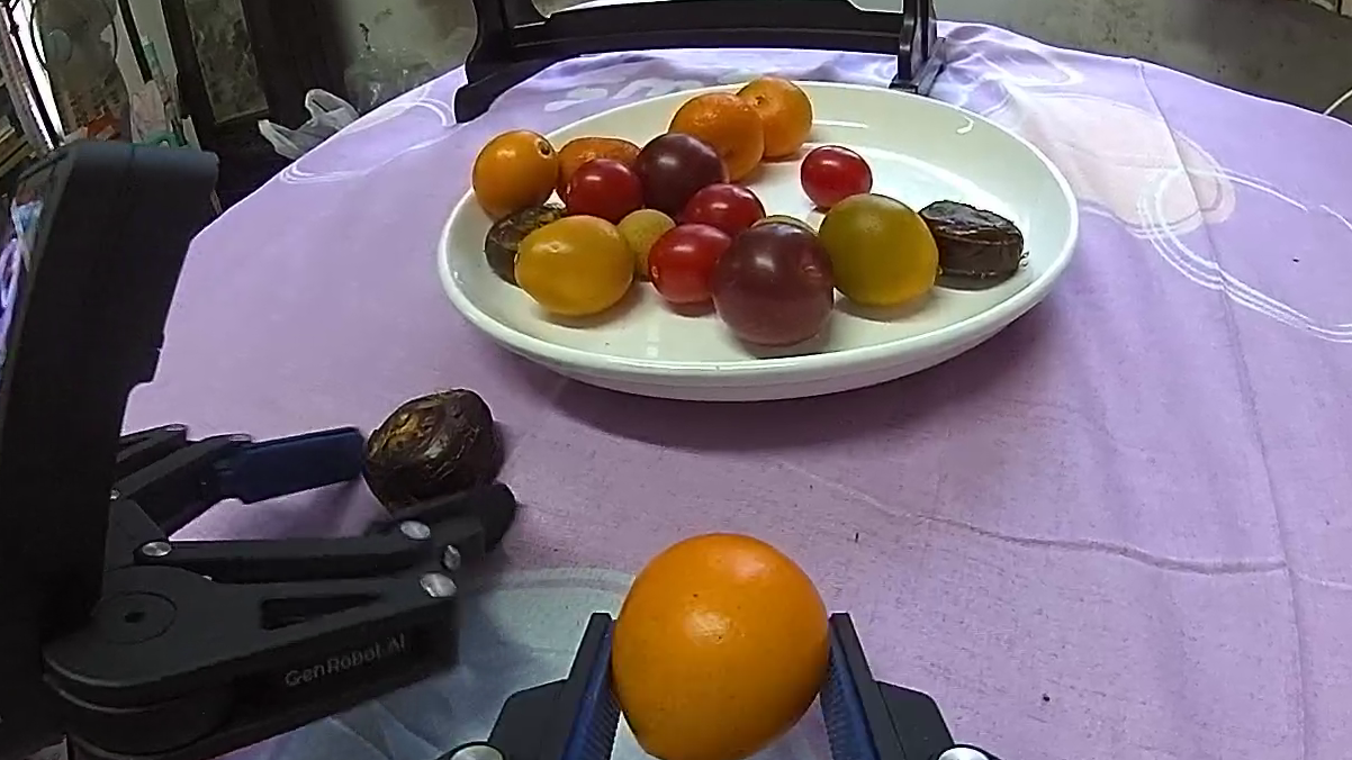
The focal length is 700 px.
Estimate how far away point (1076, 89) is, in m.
0.371
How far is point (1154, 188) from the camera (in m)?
0.285
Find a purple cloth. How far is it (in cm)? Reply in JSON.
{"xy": [1259, 527], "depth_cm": 16.1}
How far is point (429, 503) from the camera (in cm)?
17.2
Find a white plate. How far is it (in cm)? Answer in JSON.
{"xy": [928, 152], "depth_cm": 30.2}
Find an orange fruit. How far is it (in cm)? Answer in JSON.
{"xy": [721, 639], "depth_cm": 10.1}
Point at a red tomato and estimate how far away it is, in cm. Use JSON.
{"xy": [684, 259], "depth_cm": 22.8}
